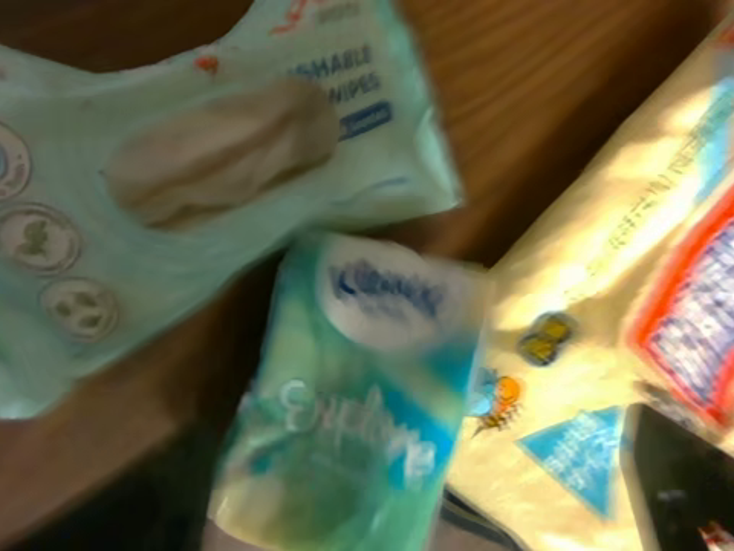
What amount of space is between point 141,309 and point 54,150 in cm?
3.4

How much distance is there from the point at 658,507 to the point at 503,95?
0.442 feet

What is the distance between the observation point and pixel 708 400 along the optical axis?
0.469 ft

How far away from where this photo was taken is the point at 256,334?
14.1 centimetres

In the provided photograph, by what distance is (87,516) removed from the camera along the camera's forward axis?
68 millimetres

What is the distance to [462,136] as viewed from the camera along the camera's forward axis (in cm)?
16.2

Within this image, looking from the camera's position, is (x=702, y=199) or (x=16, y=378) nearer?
(x=16, y=378)

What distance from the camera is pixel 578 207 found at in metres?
0.152

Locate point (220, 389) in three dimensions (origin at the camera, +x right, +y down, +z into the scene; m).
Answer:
(-0.039, 0.031, 0.139)

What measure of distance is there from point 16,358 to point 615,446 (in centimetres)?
15.1

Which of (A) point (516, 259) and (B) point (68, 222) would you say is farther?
(A) point (516, 259)

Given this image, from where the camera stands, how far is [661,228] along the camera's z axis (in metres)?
0.150

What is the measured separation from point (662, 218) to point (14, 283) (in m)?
0.170

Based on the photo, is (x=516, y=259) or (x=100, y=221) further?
(x=516, y=259)

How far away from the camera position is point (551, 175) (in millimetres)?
175

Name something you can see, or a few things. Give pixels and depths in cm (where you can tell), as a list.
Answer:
- yellow snack bag [704, 276]: 14.9 cm
- blurred teal tissue pack [360, 404]
- green wipes pack [155, 184]

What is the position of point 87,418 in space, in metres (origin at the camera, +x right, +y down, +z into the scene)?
(-0.069, 0.036, 0.129)

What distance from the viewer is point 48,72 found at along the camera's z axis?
94 millimetres
